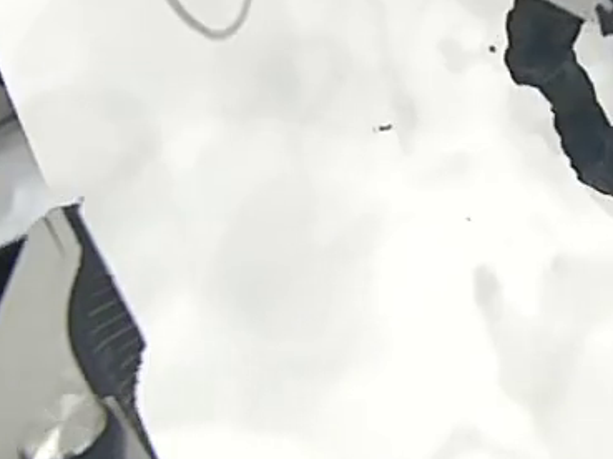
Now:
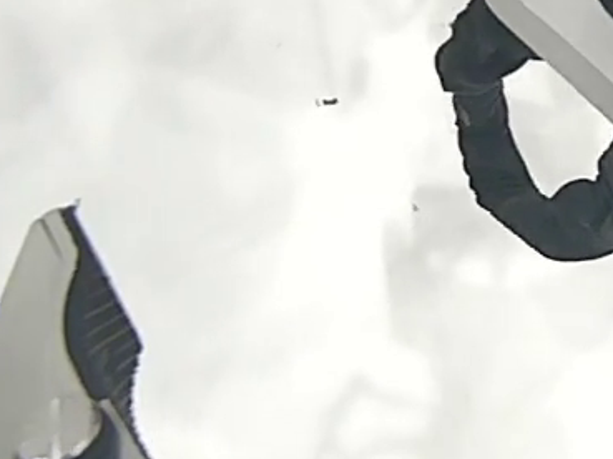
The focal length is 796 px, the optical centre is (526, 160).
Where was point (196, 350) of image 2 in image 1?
[283, 362]
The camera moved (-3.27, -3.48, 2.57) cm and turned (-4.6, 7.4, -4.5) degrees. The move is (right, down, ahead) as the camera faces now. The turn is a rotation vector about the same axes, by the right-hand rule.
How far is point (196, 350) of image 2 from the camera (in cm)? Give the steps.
Match in image 1: (283, 362)
Lens distortion: small
Without the rotation = (283, 362) rotated by (4.6, -7.4, 4.5) degrees = (157, 279)
Parallax in y = 279 - 350 = -71 px
Pixels from centre = 279 - 160 = 119 px
Depth = (focal length * move down - pixels from centre * move ahead) / parallax = (796 * (-3.48) - 119 * 2.57) / (-71) = (-2770.08 - 305.83) / (-71) = -3075.91 / (-71) = 43.3 cm
